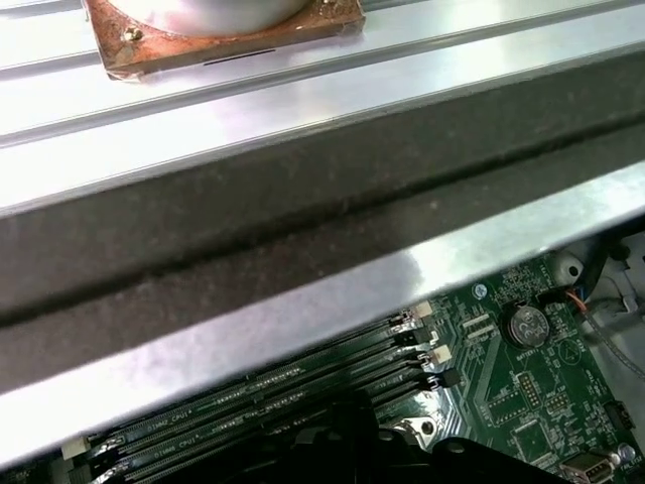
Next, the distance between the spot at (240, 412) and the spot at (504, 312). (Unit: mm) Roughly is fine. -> Around 134 mm.
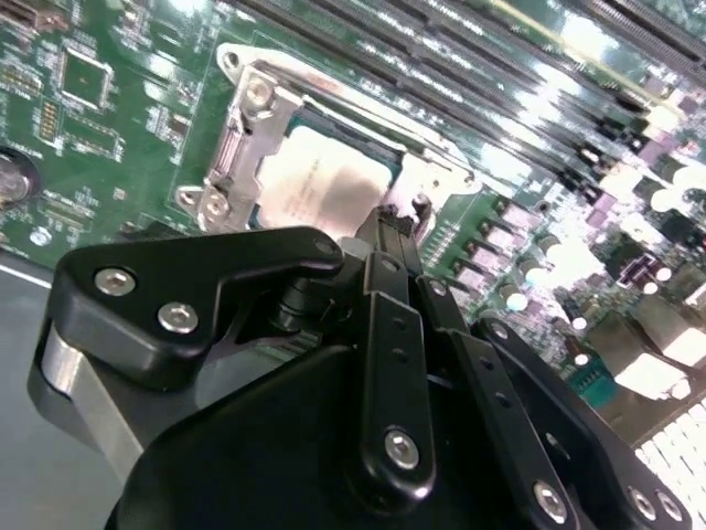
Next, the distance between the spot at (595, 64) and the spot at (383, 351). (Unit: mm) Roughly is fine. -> Around 125 mm.
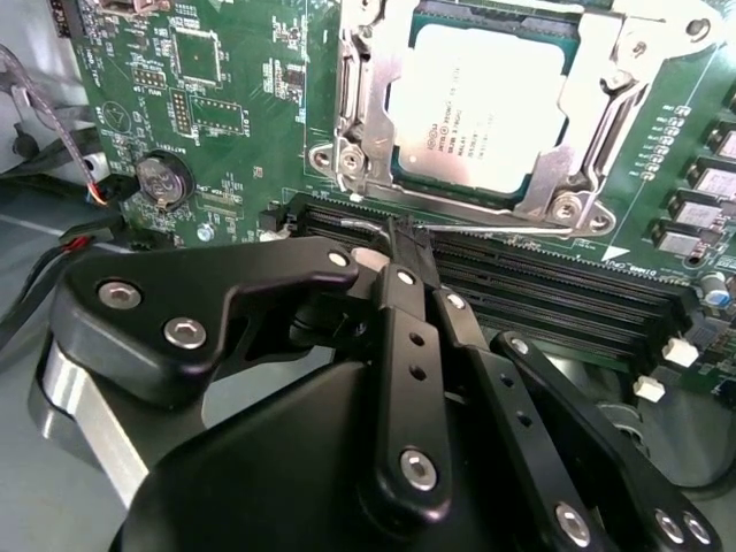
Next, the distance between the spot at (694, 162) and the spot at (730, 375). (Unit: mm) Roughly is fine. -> Around 91 mm.
